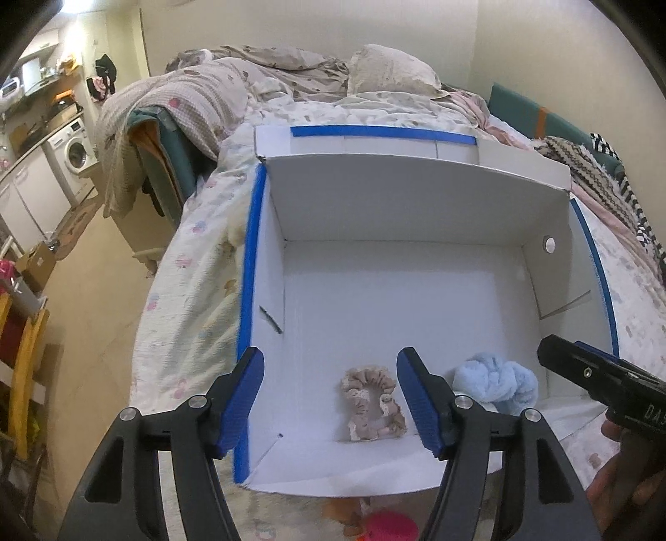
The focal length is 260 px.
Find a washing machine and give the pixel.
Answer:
(73, 152)

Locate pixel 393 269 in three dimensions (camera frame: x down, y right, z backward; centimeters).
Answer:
(-1.5, 7.1, -28.0)

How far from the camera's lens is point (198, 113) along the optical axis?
0.363m

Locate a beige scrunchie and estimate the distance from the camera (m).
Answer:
[371, 403], 0.217 m

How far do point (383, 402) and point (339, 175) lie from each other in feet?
0.664

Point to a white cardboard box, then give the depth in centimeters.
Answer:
(400, 208), 24.0 centimeters

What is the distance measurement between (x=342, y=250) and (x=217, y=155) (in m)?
0.382

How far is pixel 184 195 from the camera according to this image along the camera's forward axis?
43.6 cm

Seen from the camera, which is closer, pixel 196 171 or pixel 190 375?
pixel 190 375

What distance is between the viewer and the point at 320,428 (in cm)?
21.5

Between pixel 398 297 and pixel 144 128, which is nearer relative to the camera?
pixel 398 297

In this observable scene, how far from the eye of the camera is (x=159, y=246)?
813 millimetres

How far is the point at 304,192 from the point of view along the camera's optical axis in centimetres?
21.8

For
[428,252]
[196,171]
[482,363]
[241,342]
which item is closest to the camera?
[241,342]

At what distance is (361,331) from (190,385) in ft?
0.640

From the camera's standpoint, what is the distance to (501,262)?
11.16 inches

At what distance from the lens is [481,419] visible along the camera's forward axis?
2.44 inches

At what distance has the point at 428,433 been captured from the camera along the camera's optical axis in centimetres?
7.0

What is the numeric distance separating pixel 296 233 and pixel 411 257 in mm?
133

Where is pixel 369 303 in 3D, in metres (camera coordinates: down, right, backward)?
(0.021, 0.041, -0.266)
